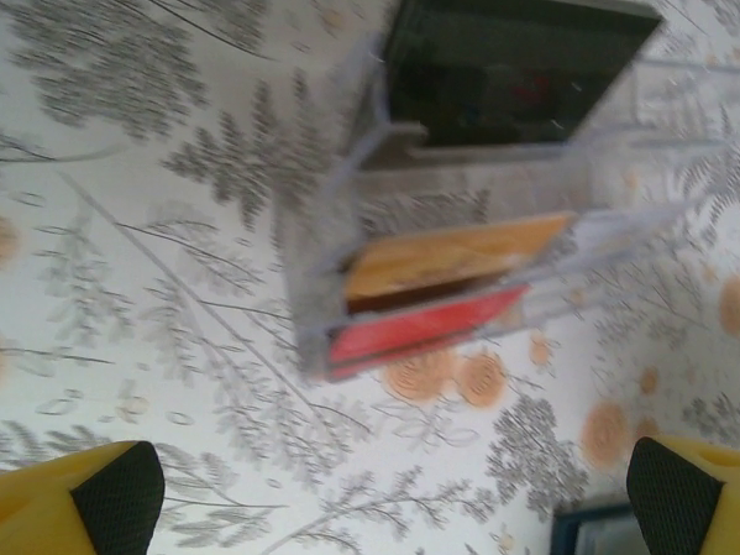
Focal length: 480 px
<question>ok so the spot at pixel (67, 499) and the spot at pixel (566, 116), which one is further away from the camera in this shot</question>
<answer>The spot at pixel (566, 116).</answer>
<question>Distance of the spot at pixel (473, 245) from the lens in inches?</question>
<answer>Around 6.5 in.</answer>
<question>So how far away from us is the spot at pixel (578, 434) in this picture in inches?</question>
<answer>Around 11.0 in.</answer>
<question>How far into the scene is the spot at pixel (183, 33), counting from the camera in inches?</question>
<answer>Around 7.4 in.</answer>
